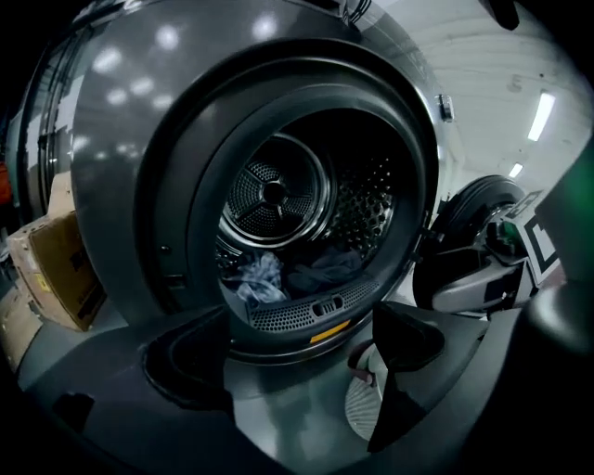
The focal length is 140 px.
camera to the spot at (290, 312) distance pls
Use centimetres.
approximately 23.7 centimetres

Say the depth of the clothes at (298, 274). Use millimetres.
approximately 340 millimetres

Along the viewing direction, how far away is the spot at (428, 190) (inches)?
approximately 8.6 inches

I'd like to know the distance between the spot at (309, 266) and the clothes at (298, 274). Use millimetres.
approximately 38 millimetres

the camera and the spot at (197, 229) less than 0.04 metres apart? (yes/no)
no

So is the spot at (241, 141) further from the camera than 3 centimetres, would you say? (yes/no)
yes

